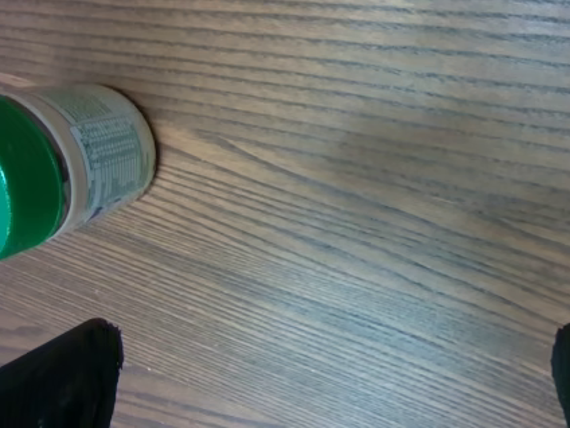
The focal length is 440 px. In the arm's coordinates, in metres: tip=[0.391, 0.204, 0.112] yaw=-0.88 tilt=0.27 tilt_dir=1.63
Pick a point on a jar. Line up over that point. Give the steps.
Jar: pixel (36, 154)
Spot straight below the gripper: (400, 193)
Offset right in the image ≈ -0.130 m
Offset up in the image ≈ 0.025 m
Image right, in the arm's axes = (cos(yaw), sin(yaw)) = (cos(-0.88), sin(-0.88)) = (0.637, -0.771)
Image up, in the arm's axes = (-sin(yaw), cos(yaw)) = (0.771, 0.637)
Move = offset right × image right + offset up × image up = -0.130 × (0.637, -0.771) + 0.025 × (0.771, 0.637) = (-0.064, 0.116) m
Goal = tip + move = (0.391, 0.204) + (-0.064, 0.116) = (0.327, 0.320) m
Distance to move = √((-0.064)² + 0.116²) = 0.132 m
Lined up already (within 0.02 m)? 0.132 ≥ 0.02, so no
